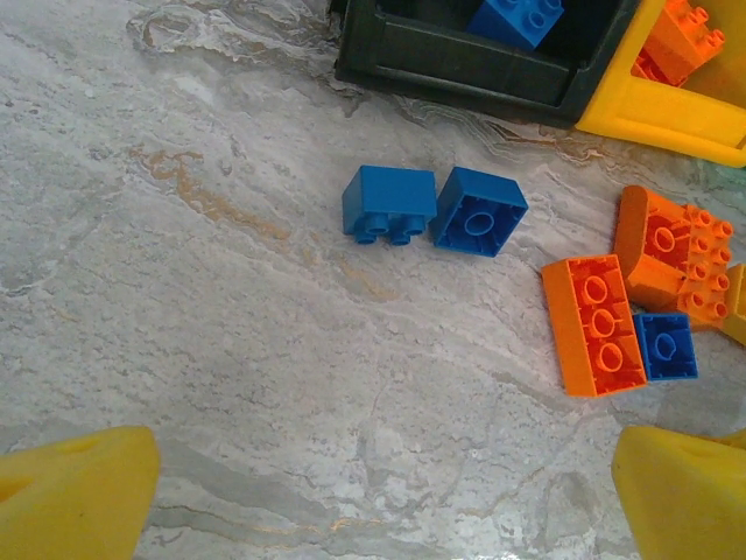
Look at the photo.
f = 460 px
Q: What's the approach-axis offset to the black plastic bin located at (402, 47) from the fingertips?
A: 14.2 centimeters.
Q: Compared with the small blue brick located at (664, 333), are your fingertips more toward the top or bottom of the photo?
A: The fingertips are nearer the bottom of the photo than the small blue brick located at (664, 333).
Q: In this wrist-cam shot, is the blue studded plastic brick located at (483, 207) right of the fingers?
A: yes
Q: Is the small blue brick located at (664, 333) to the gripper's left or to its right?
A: Right, no doubt.
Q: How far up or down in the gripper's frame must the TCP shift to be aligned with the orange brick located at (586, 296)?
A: Move 2.7 centimeters down.
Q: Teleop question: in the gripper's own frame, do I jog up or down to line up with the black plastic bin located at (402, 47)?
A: Move up.
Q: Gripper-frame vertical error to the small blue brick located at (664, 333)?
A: It's 5.0 centimeters down in the gripper's frame.
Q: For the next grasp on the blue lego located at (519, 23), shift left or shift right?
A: Going by the photo, right.
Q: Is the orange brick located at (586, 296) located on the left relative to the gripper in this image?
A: no
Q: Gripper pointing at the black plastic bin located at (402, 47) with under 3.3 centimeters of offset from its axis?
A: no
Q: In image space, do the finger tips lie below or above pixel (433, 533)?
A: In the image, the finger tips are above pixel (433, 533).
